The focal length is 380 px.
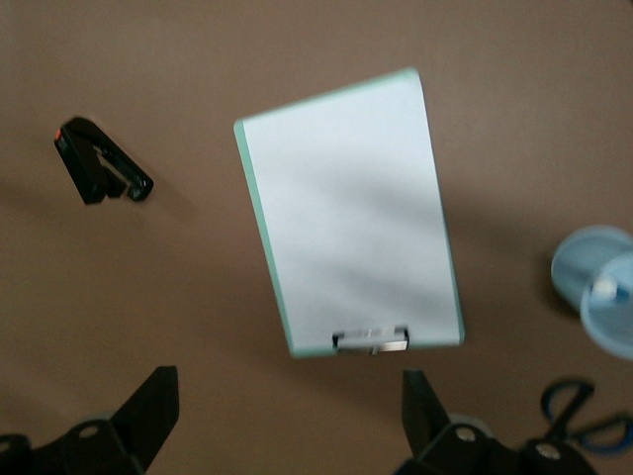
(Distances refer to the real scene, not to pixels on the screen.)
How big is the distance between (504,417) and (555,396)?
61mm

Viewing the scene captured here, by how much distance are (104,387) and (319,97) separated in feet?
1.882

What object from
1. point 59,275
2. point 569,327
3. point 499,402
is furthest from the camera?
point 59,275

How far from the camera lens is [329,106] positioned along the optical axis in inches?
16.92

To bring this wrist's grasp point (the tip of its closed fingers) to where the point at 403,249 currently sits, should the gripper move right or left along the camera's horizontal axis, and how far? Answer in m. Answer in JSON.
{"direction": "right", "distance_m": 0.107}

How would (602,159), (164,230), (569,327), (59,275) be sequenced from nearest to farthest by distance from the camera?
(602,159) → (569,327) → (164,230) → (59,275)

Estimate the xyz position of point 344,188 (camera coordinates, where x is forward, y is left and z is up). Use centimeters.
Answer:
(44.4, -3.0, 5.9)

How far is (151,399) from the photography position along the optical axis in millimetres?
126

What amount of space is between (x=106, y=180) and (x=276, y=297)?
0.250 metres

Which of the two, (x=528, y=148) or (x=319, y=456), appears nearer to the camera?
(x=528, y=148)

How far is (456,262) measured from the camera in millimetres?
429

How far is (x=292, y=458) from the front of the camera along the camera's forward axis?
55.0cm

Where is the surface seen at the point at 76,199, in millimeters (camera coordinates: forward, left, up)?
(561, 358, 59)

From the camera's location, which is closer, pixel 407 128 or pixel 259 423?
pixel 407 128

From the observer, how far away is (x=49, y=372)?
657 millimetres

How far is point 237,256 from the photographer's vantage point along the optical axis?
0.505 meters

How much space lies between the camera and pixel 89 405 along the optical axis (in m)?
0.646

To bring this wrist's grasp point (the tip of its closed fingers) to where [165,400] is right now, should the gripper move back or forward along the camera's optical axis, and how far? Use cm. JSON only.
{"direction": "back", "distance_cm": 2.6}

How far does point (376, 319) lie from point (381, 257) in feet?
0.254

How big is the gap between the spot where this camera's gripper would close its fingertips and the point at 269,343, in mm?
369

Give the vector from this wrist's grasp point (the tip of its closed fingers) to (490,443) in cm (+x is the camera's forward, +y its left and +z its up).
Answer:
(-6.2, -5.7, 0.5)

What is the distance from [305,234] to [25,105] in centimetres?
45.9

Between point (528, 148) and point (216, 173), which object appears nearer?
point (528, 148)

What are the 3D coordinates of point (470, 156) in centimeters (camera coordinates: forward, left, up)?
(40.1, -15.9, 8.7)

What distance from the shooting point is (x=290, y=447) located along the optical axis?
0.547m

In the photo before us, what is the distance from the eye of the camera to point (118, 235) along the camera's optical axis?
0.553 meters

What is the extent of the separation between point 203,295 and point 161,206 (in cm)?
13.5
